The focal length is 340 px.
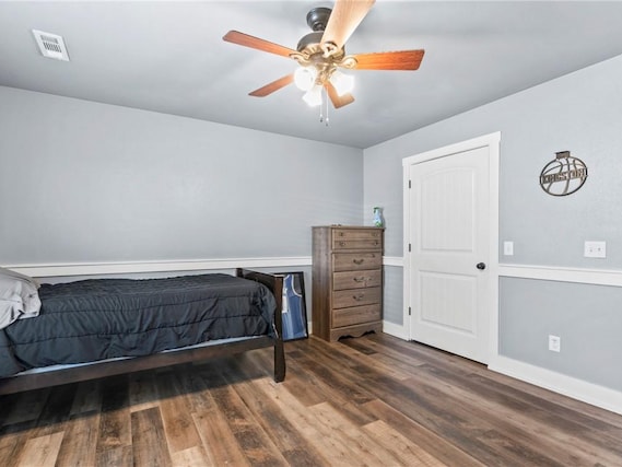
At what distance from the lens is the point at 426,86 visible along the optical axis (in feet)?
8.96

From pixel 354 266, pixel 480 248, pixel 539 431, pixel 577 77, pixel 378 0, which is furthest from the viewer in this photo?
pixel 354 266

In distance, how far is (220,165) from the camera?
361cm

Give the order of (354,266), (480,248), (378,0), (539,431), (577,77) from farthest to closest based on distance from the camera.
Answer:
(354,266) → (480,248) → (577,77) → (539,431) → (378,0)

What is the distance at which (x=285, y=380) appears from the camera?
8.98ft

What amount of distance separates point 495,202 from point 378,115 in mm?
1345

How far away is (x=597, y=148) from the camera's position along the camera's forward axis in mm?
2462

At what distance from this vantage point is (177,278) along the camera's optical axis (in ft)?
10.3

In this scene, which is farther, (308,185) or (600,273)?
(308,185)

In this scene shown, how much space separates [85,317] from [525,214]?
333 cm

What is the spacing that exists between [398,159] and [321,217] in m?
1.15

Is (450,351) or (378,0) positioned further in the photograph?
(450,351)

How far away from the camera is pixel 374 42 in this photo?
2084 mm

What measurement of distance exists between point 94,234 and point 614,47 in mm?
4173

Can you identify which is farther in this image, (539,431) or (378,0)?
(539,431)

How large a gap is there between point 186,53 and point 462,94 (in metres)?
2.22

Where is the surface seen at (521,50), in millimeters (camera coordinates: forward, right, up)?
(2243, 1364, 1184)

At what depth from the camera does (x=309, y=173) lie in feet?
13.8

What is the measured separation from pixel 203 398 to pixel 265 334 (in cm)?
64

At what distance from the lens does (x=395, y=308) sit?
405 centimetres

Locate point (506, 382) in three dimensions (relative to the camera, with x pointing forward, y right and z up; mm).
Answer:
(2779, 1571, -1197)

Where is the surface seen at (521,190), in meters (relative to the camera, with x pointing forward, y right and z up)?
(2.88, 1.75, 0.35)

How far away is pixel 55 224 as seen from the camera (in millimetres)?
2837
